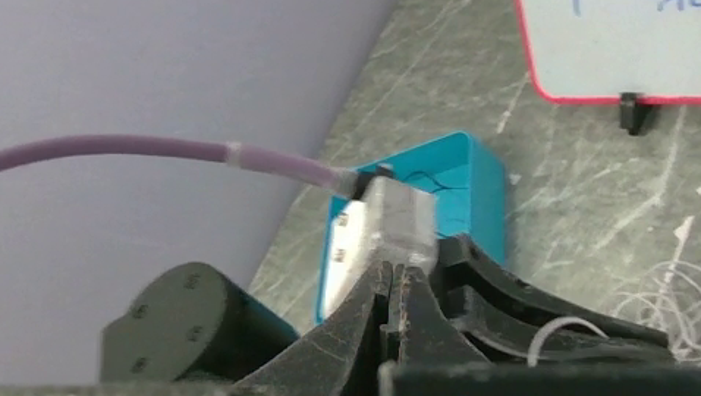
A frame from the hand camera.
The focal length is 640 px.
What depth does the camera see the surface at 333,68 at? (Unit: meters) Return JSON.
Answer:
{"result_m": 0.885}
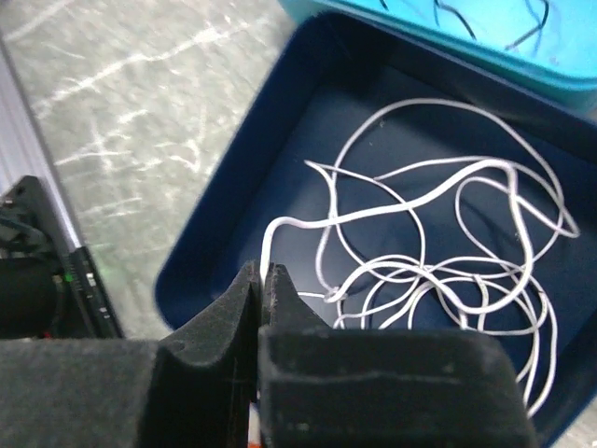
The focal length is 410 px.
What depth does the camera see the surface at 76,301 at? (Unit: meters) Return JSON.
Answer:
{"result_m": 0.307}
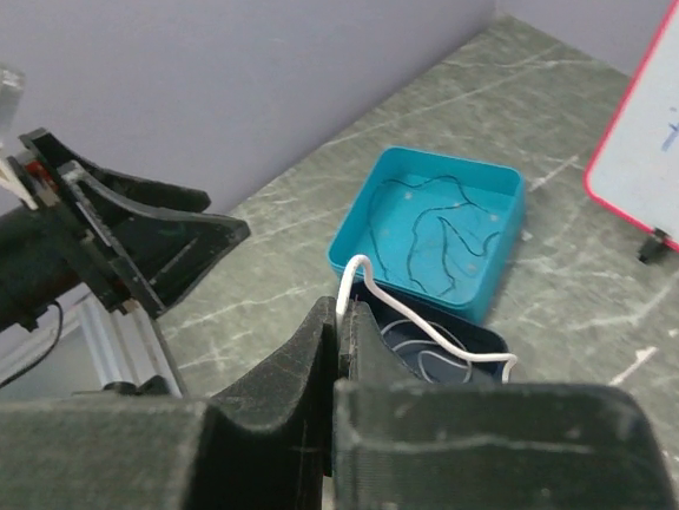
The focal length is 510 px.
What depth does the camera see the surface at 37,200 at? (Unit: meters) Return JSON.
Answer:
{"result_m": 0.268}
